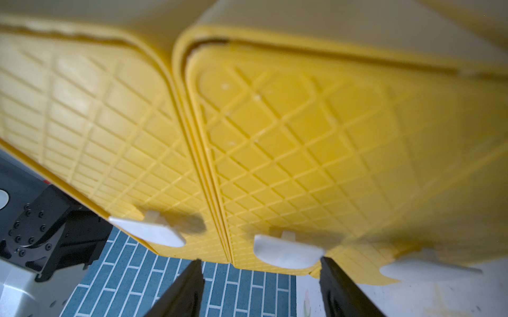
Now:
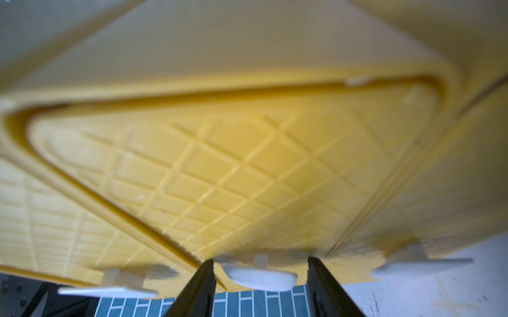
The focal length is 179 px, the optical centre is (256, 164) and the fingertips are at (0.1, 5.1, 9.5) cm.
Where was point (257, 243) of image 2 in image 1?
[293, 218]
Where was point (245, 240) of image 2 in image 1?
[285, 212]
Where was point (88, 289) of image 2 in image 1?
[136, 222]
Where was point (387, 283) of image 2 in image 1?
[382, 287]
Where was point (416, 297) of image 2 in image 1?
[408, 302]
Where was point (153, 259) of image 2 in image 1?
[197, 208]
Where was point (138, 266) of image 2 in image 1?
[178, 212]
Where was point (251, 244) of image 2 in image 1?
[287, 218]
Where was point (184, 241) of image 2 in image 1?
[231, 201]
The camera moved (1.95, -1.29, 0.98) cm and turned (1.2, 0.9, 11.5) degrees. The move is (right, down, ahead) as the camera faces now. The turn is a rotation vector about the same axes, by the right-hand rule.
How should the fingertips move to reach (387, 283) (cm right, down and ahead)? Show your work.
Same point in image 1: (382, 287)
Lens distortion: small
Corrected for the turn = (382, 287) rotated by (-1.2, -0.9, -11.5) degrees = (402, 264)
Disparity in y = 264 − 283 = -19 px
Pixels from centre = 264 − 164 = 100 px
Depth = (focal length × move down − pixels from centre × move ahead) / disparity = (179 × (-1.29) − 100 × 0.98) / (-19) = (-230.91 − 98) / (-19) = -328.91 / (-19) = 17.3 cm
Right of the camera ≈ 12.8 cm
Down from the camera ≈ 10.8 cm
From the fingertips = (right, down, depth) − fingertips = (12.8, 10.8, 17.3) − (0.1, 5.1, 9.5) = (12.7, 5.7, 7.8) cm
Is that point where the fingertips would close? no
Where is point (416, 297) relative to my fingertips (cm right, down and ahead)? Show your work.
Same point in image 1: (408, 302)
Lens distortion: small
Corrected for the turn = (408, 302) rotated by (-1.2, -0.9, -11.5) degrees = (430, 273)
Disparity in y = 273 − 297 = -24 px
Pixels from centre = 273 − 164 = 109 px
Depth = (focal length × move down − pixels from centre × move ahead) / disparity = (179 × (-1.29) − 109 × 0.98) / (-24) = (-230.91 − 106.82) / (-24) = -337.73 / (-24) = 14.1 cm
Right of the camera ≈ 12.7 cm
Down from the camera ≈ 9.9 cm
From the fingertips = (right, down, depth) − fingertips = (12.7, 9.9, 14.1) − (0.1, 5.1, 9.5) = (12.6, 4.8, 4.6) cm
Is that point where the fingertips would close? no
